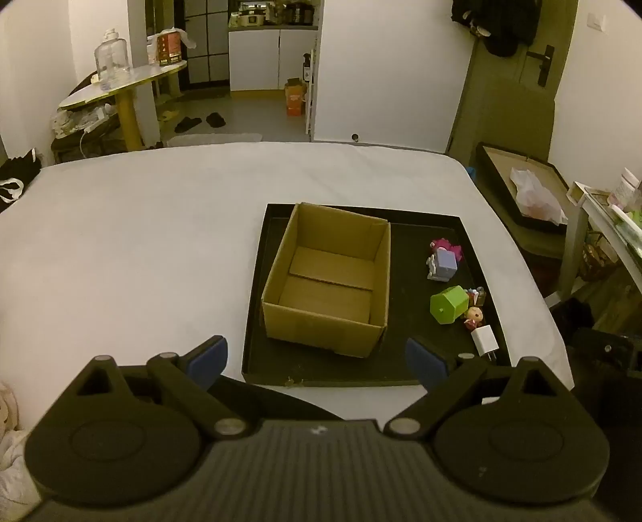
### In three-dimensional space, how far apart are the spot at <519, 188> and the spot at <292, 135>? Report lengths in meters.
1.509 m

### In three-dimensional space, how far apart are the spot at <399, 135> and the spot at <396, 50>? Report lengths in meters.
0.543 m

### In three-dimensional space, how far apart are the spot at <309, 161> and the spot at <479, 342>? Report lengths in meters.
0.586 m

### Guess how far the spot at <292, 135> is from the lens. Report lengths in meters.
1.835 m

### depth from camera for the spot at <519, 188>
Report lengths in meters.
0.689 m

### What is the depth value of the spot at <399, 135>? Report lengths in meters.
1.657 m

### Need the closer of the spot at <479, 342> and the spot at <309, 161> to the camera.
the spot at <479, 342>

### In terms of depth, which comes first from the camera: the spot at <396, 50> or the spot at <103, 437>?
the spot at <103, 437>

